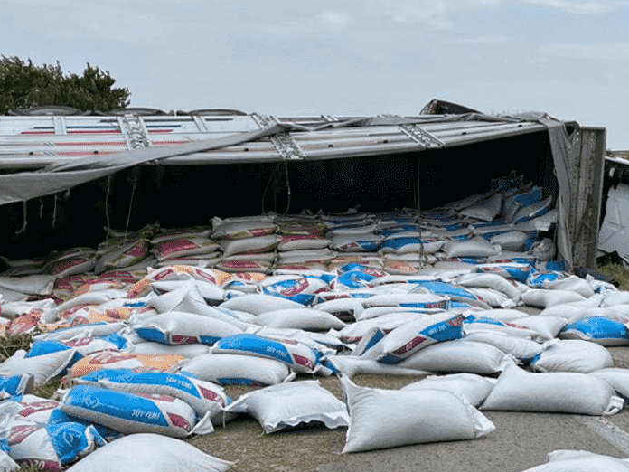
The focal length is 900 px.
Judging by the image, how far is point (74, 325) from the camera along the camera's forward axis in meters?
7.13

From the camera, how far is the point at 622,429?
15.7ft

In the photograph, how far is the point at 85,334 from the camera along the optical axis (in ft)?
21.2

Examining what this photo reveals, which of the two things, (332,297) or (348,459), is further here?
(332,297)

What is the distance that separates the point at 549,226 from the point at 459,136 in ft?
5.22

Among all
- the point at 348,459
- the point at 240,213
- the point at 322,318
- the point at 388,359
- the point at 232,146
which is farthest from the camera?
the point at 240,213

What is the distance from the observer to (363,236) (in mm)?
11371

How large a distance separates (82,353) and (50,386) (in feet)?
0.99

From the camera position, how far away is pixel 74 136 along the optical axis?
10692 mm

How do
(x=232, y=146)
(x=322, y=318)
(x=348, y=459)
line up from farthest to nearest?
1. (x=232, y=146)
2. (x=322, y=318)
3. (x=348, y=459)

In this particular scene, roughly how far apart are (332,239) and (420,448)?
6.93 meters

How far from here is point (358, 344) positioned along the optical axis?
592cm

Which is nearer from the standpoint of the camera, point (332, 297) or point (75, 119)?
point (332, 297)

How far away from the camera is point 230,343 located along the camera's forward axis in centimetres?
556

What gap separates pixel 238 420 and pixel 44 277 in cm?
601

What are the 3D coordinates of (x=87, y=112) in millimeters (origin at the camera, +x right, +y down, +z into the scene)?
(-3090, -1677, 12222)

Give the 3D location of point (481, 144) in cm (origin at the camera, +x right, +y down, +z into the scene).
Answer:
(248, -137, 1354)

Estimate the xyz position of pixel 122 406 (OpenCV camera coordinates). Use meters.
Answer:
(-0.93, 0.83, 4.37)

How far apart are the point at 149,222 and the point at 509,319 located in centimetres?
673

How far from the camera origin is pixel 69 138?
10.6 m

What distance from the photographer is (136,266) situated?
10.5 metres

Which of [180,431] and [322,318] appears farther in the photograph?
[322,318]

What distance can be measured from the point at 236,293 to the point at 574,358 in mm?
3195
